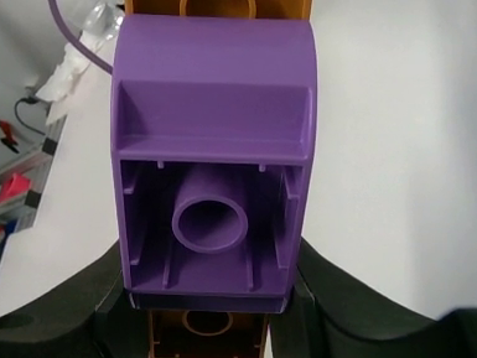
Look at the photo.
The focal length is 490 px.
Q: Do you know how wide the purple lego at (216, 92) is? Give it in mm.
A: Somewhere near 33mm.
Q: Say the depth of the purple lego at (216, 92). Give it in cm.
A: About 8.0cm.
